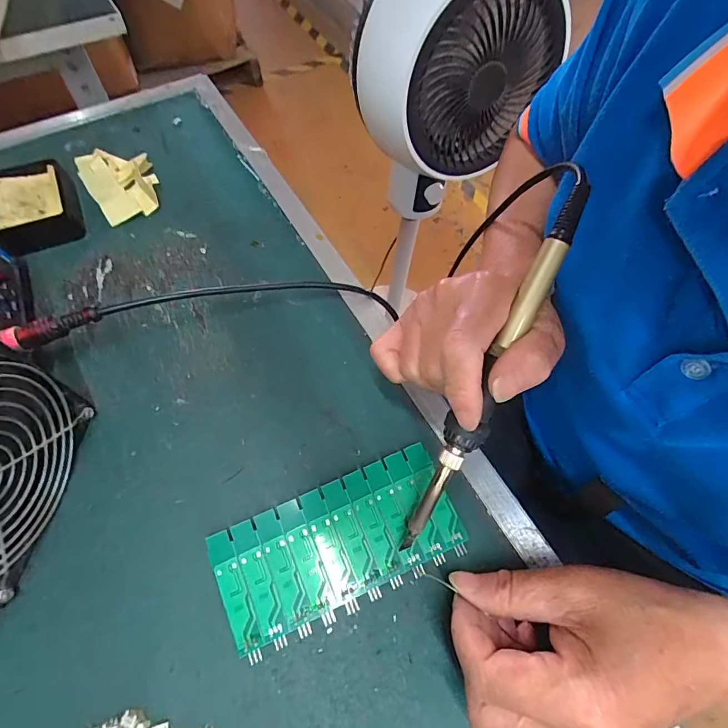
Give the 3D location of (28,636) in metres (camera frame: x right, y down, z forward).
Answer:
(-0.178, 0.145, 0.228)

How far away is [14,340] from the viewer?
0.264 metres

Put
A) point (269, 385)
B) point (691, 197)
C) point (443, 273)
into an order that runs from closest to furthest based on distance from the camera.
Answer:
point (691, 197), point (269, 385), point (443, 273)

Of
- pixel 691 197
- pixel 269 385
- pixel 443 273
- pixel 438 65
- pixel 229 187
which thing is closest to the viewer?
pixel 691 197

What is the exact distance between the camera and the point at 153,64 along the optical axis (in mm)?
1515

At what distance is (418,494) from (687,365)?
0.527ft

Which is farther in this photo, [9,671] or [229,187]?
[229,187]

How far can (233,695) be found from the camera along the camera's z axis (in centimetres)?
22.1

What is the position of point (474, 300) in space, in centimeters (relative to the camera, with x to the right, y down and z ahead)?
(5.5, -3.1, 21.2)

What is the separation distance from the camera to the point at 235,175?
1.279 ft

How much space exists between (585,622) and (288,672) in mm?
151

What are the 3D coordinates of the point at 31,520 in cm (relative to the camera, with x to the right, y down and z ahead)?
(-18.3, 8.6, 23.7)

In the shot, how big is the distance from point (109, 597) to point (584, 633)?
24.2cm

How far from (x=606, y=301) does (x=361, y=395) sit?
6.47 inches

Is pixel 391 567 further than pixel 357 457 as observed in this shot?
No

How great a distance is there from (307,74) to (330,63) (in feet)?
0.356

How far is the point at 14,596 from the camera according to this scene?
234mm

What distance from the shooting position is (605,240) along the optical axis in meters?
0.248

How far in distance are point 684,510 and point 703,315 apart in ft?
0.442

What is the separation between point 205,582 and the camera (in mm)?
243

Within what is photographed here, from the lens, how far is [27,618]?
0.230m

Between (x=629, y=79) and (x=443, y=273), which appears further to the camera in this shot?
(x=443, y=273)

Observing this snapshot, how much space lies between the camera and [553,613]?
20.0 centimetres
